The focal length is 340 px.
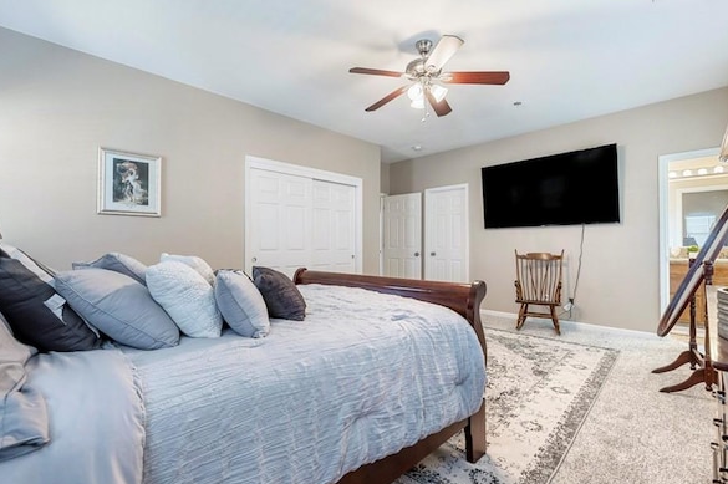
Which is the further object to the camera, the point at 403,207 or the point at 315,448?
the point at 403,207

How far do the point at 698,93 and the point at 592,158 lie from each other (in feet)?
3.49

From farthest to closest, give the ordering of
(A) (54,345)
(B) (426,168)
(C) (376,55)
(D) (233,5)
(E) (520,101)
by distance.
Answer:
1. (B) (426,168)
2. (E) (520,101)
3. (C) (376,55)
4. (D) (233,5)
5. (A) (54,345)

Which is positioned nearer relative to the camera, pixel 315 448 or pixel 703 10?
pixel 315 448

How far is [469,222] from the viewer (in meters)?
5.48

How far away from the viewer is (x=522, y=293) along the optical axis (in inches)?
182

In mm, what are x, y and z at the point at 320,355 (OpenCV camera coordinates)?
(-150, 384, 1137)

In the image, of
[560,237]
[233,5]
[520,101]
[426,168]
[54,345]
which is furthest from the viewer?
[426,168]

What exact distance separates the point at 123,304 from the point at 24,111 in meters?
2.50

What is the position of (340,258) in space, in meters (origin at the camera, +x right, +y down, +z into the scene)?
(-0.35, 0.23, 4.84)

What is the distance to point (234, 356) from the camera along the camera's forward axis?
1.03 m

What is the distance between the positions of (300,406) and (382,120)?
3944 mm

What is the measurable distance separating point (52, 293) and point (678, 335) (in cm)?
557

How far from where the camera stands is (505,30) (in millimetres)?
2594

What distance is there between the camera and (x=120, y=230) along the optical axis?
9.46 feet

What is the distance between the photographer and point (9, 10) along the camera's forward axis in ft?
7.30

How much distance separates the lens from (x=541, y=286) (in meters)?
4.68

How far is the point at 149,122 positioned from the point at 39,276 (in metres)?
2.53

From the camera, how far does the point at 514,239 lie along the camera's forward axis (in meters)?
5.05

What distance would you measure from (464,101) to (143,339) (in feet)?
12.5

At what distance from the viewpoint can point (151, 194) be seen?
10.0ft

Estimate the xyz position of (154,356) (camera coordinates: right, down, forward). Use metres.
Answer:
(-0.65, 0.35, 1.02)

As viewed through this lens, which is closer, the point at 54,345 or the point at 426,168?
the point at 54,345
